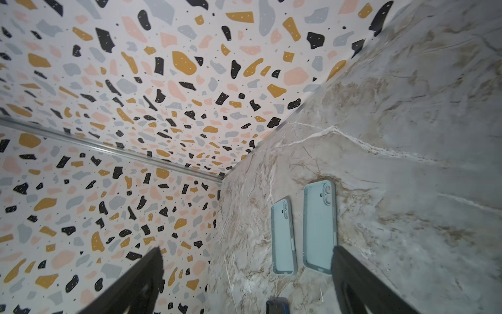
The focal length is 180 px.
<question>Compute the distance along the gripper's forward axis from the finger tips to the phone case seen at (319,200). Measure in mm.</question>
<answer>I'd say 216 mm.</answer>
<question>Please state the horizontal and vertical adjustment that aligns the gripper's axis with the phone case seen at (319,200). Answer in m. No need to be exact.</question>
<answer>Shift 0.14 m to the right and 0.14 m down.</answer>
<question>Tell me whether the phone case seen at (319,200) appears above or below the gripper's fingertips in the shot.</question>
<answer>The phone case seen at (319,200) appears above the gripper's fingertips in the shot.</answer>
